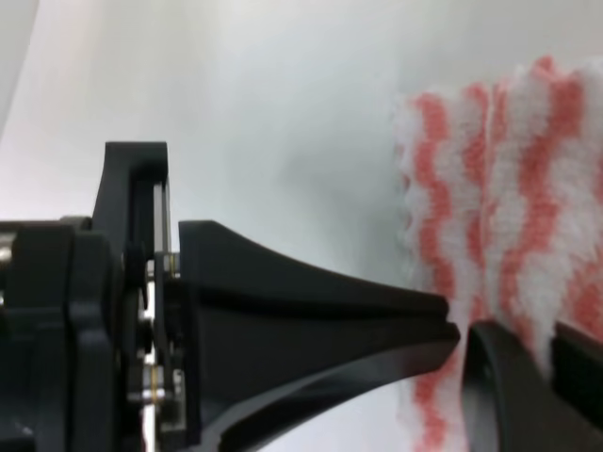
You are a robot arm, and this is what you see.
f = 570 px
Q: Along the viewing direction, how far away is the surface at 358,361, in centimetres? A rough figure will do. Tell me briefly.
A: The estimated depth of the surface at 358,361 from the camera is 10 cm.
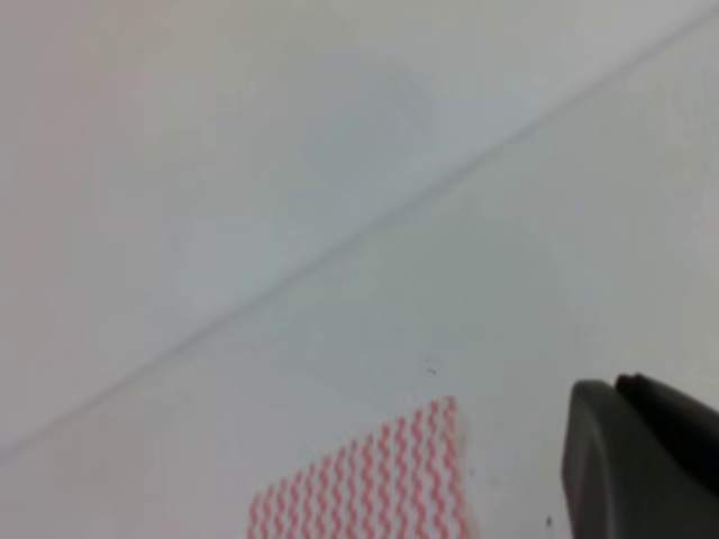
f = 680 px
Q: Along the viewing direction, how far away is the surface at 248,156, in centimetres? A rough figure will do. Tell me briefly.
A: The estimated depth of the surface at 248,156 from the camera is 71 cm.
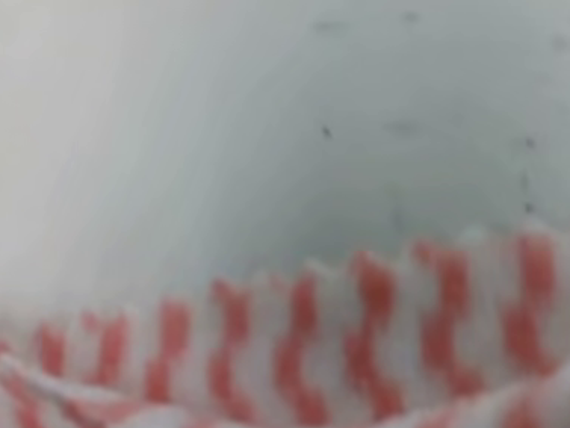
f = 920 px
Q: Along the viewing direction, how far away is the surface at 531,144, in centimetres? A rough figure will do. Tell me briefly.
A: The estimated depth of the surface at 531,144 from the camera is 17 cm.
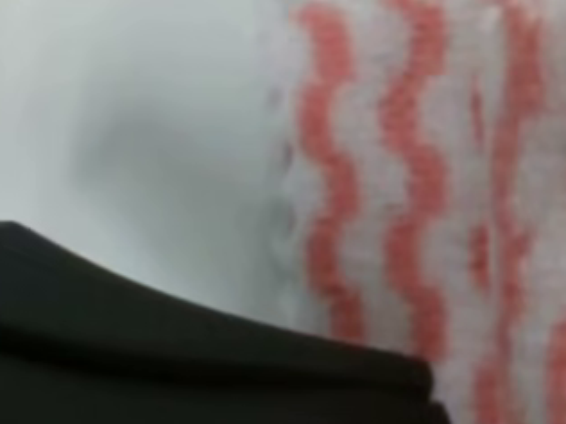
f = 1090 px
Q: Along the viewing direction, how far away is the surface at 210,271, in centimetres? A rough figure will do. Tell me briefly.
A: The estimated depth of the surface at 210,271 from the camera is 21 cm.
